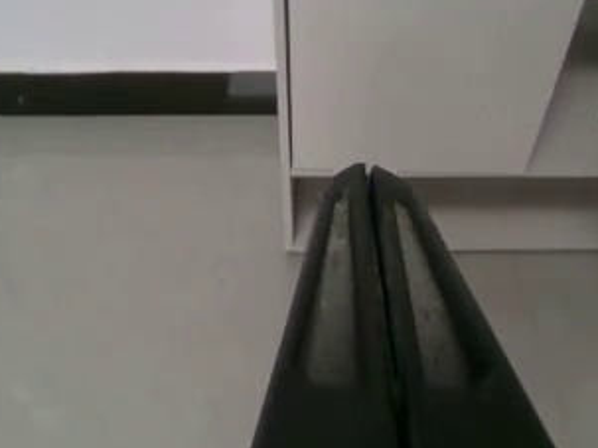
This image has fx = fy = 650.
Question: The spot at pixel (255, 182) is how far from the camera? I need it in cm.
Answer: 75.9 centimetres

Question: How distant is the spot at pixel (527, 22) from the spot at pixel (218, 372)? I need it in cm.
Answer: 40.0 centimetres

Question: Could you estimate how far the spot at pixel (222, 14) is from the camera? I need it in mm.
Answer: 735 millimetres

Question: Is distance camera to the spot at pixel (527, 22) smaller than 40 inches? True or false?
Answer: True

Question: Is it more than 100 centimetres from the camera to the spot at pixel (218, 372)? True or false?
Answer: False

